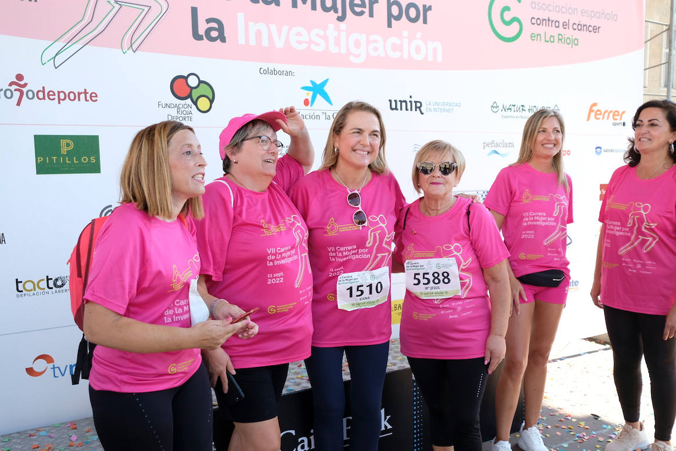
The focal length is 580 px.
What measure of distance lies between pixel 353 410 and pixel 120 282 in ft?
3.98

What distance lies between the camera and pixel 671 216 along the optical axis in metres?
2.61

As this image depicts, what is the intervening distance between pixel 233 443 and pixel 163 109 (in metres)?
1.97

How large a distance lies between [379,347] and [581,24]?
3.93 meters

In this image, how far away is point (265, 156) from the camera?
79.9 inches

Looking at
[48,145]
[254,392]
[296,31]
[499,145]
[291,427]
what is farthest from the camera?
[499,145]

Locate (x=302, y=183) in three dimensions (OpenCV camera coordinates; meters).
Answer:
(-0.14, -0.17, 2.29)

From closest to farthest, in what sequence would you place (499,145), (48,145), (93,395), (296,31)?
(93,395) < (48,145) < (296,31) < (499,145)

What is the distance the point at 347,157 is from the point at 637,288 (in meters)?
1.55

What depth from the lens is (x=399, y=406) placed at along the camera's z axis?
275 cm

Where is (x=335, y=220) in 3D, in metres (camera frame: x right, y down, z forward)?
(-0.01, -0.02, 2.22)

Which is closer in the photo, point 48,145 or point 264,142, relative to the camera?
point 264,142

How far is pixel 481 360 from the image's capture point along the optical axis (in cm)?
228

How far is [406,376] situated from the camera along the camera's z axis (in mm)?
2749

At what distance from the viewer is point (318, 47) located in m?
3.77

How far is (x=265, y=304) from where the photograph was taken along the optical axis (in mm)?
2000

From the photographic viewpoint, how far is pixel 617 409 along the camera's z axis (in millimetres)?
3745

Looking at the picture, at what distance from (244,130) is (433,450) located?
180 centimetres

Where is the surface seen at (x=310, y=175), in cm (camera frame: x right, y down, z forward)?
(-11, -20, 232)

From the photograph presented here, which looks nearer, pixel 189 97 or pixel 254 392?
pixel 254 392

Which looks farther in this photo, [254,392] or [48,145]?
[48,145]

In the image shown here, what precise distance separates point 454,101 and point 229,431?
117 inches

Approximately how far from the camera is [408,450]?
281 cm
